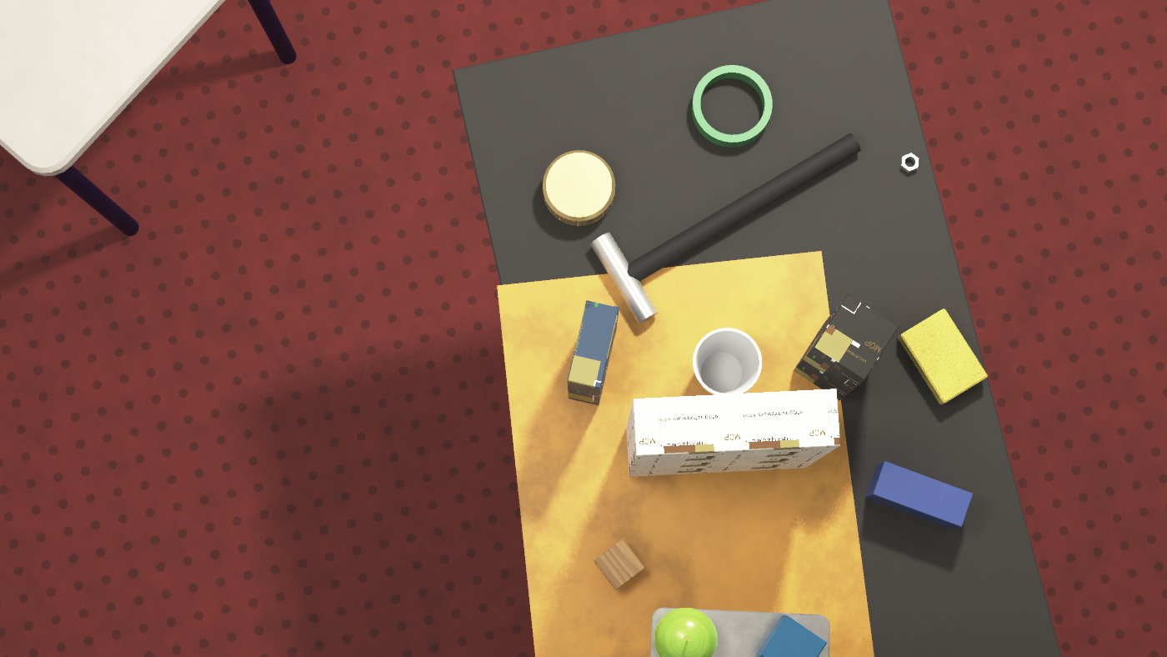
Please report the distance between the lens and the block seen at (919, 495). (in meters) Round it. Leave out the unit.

2.1

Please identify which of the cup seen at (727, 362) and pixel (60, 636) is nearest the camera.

cup seen at (727, 362)

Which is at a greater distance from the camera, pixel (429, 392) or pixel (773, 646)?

pixel (429, 392)

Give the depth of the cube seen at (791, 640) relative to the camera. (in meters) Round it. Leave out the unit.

1.9

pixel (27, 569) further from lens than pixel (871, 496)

Yes

